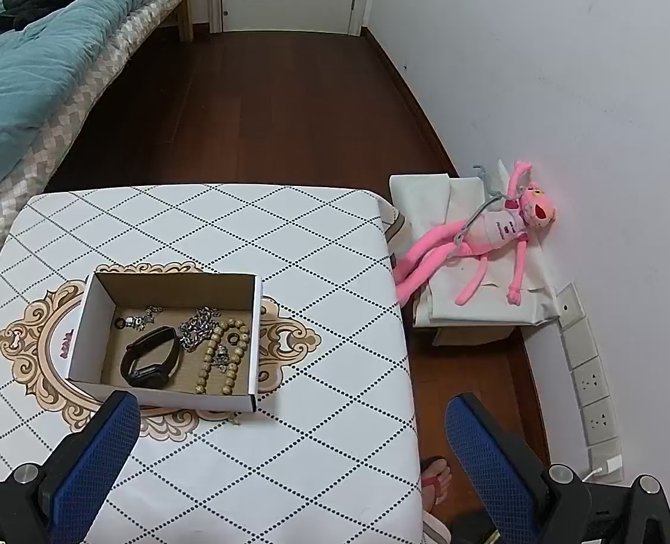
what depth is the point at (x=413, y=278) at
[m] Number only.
0.757
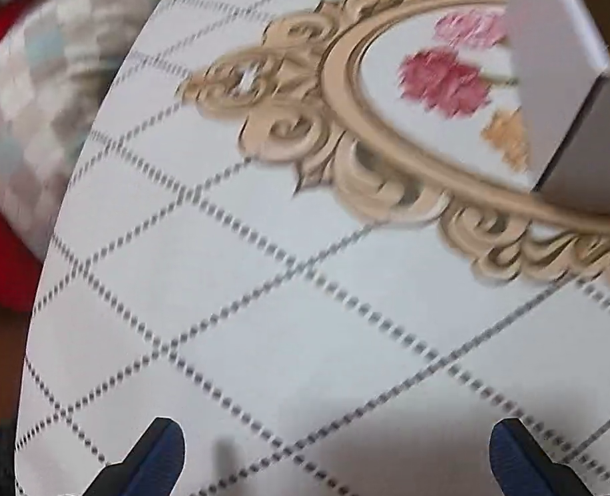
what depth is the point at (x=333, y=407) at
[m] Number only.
0.132
